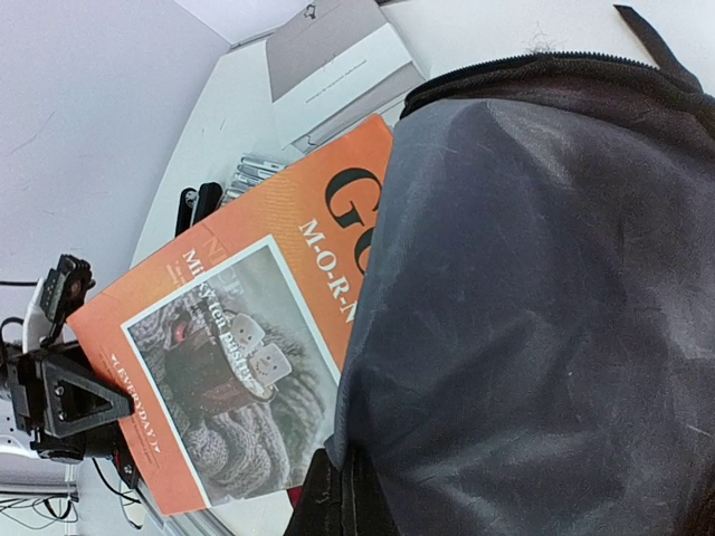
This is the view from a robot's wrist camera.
What's the camera depth reading for pixel column 178, row 519? (Unit: centimeters) Roughly is fine.
=> 40 cm
Distance of pixel column 511, row 390 from camera < 40 cm? Write 1 for yes and 0 for no.
=> 1
what depth is pixel column 143, row 267 at
(Unit: centimeters) Roughly is fine.
=> 23 cm
